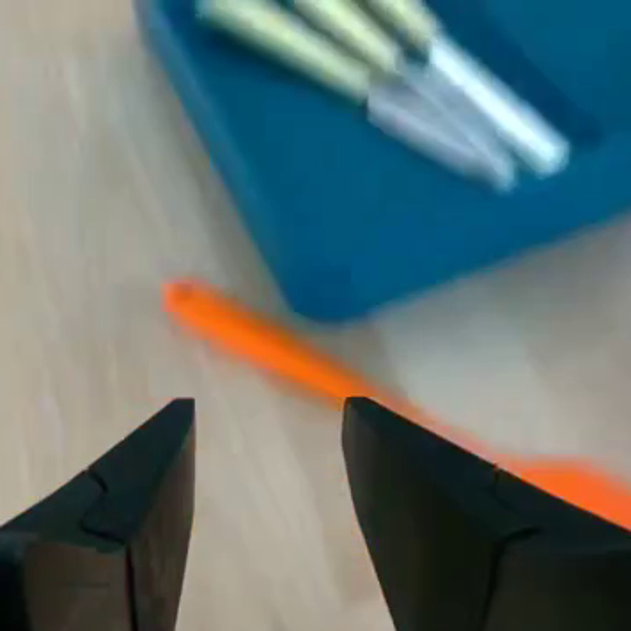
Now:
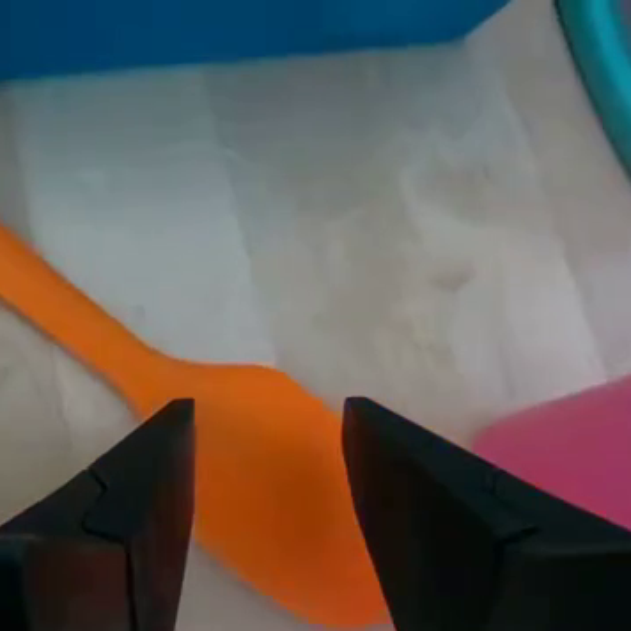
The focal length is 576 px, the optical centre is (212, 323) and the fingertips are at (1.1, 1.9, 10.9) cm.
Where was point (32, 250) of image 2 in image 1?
[405, 398]
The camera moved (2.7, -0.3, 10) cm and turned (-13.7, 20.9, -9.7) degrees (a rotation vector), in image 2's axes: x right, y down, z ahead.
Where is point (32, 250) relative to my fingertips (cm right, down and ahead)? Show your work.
Match in image 1: (405, 398)
Lens distortion: small
Without the rotation = (405, 398) rotated by (13.7, -20.9, 9.7) degrees = (185, 271)
Disparity in x = 185 - 32 = 153 px
Pixels from centre = 185 - 212 = -27 px
Depth = (focal length * move right - pixels from centre * move ahead) / disparity = (576 * 2.7 - (-27) * 10) / 153 = (1555.2 - (-270)) / 153 = 1825.2 / 153 = 11.9 cm
Right of the camera = (x - centre x) * depth / focal length = (32 - 212) * 11.9 / 576 = -3.7 cm
Down from the camera = (y - centre y) * depth / focal length = (250 - 323) * 11.9 / 576 = -1.5 cm
From the fingertips = (right, down, depth) - fingertips = (-3.7, -1.5, 11.9) - (1.1, 1.9, 10.9) = (-4.8, -3.4, 1.0) cm
Is that point where the fingertips would close? no
